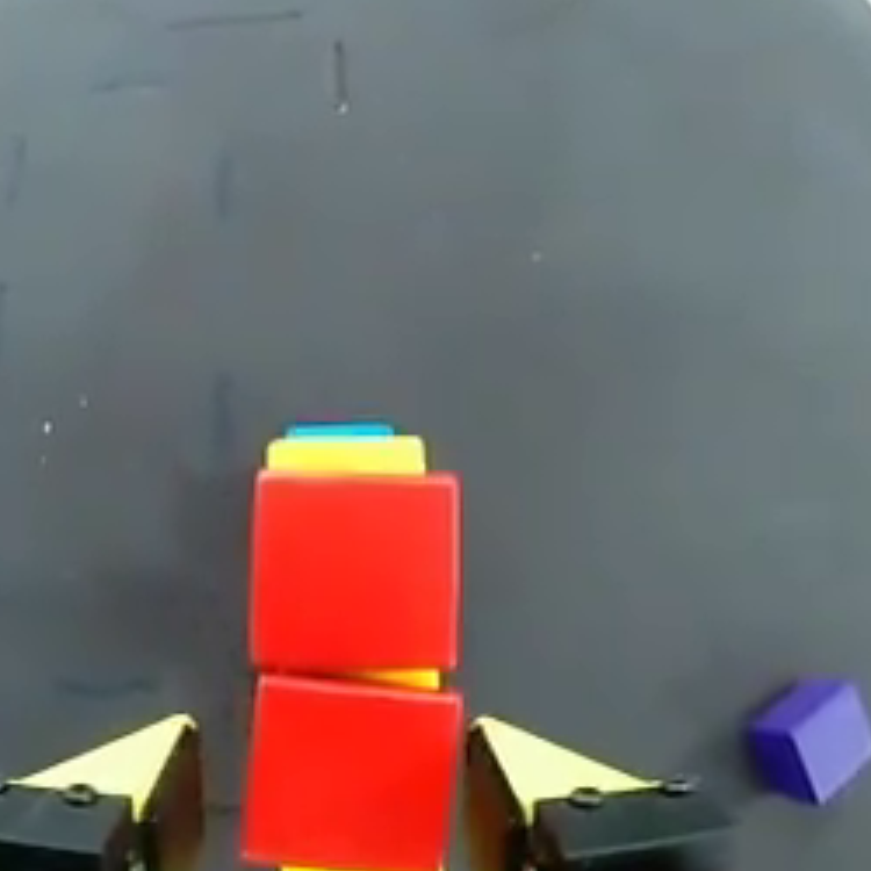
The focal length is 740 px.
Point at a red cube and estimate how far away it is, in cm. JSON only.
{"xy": [353, 555], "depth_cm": 10.8}
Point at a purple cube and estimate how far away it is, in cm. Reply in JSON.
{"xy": [810, 740], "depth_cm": 18.3}
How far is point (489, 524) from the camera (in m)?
0.229
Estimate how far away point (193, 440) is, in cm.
23.5
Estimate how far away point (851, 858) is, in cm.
19.8
